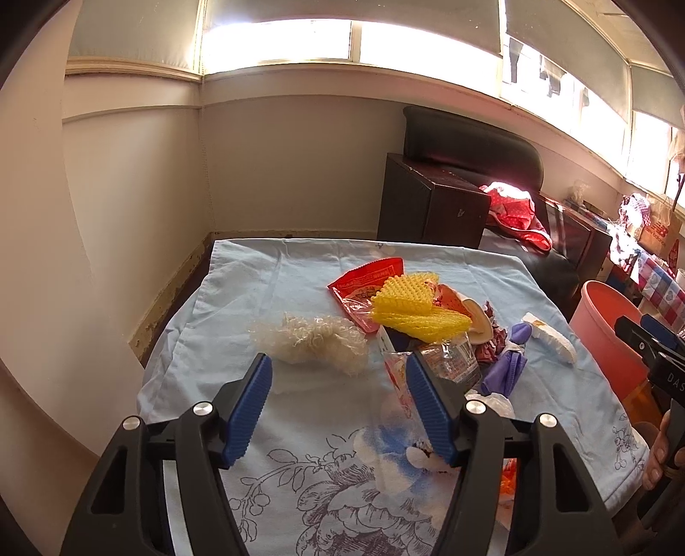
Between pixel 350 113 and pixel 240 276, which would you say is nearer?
pixel 240 276

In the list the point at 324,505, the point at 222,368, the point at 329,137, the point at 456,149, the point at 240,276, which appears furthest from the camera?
the point at 329,137

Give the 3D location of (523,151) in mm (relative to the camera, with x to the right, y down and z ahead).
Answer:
(950, -721, 981)

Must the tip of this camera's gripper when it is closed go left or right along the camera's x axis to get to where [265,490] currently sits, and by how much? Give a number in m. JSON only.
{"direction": "left", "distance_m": 0.050}

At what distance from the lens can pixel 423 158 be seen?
1.027 m

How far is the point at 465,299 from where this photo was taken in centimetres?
21.9

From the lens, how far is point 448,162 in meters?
1.024

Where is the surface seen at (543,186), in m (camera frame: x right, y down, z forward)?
(1.361, -0.696, 1.273)

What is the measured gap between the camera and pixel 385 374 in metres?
0.227

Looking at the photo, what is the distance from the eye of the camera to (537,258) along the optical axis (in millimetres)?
757

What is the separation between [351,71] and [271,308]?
1194 mm

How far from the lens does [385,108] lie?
3.399 feet

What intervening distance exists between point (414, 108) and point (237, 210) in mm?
1064

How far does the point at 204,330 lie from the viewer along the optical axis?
0.247 meters

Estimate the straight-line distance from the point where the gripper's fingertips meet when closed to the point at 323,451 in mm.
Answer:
88

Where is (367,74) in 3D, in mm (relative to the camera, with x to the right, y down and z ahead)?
(123, -992, 908)

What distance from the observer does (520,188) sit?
3.427 feet

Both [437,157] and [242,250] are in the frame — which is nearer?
[242,250]

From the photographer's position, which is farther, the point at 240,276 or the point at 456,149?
the point at 456,149

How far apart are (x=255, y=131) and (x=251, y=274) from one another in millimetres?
1094

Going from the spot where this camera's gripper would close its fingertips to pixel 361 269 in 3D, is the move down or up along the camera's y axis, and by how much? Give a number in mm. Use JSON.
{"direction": "up", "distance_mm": 60}

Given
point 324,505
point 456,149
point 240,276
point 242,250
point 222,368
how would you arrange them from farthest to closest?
1. point 456,149
2. point 242,250
3. point 240,276
4. point 222,368
5. point 324,505

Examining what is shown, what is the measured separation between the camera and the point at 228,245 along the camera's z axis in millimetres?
363

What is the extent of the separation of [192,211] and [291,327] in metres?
1.232

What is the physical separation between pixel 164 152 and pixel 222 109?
1.290 ft

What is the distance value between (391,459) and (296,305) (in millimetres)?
193

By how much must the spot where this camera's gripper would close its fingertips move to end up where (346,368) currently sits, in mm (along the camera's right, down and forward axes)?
(5, 27, 72)
